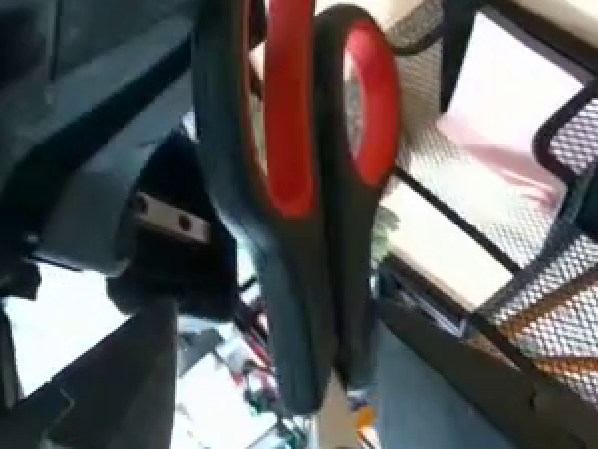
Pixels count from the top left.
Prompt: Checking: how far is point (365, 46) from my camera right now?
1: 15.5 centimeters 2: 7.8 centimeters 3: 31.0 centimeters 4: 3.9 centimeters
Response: 1

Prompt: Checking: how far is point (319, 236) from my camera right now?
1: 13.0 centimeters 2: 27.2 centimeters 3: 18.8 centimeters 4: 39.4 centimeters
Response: 1

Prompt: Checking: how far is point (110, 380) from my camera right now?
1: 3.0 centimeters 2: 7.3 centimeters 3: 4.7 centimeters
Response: 2

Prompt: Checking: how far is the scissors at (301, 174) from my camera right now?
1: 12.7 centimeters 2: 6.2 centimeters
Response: 1

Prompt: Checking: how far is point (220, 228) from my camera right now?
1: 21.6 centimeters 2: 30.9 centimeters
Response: 1

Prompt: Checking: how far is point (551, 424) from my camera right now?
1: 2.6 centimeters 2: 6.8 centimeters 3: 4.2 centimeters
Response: 2

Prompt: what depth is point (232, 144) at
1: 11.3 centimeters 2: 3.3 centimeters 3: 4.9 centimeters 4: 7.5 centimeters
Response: 1

